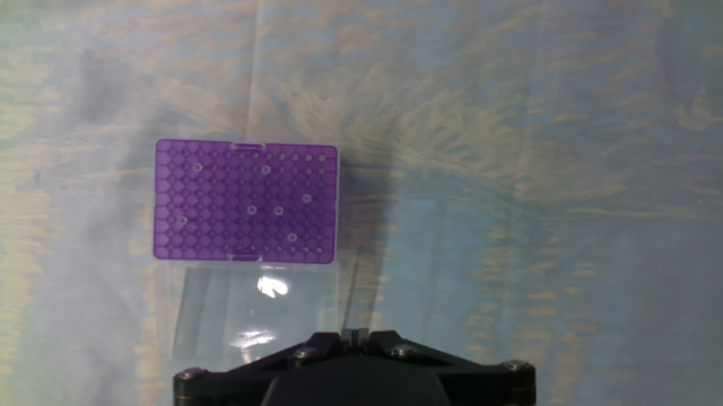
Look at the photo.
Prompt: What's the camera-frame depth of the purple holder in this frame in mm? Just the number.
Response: 339

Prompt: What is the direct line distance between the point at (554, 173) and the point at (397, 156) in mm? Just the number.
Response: 119

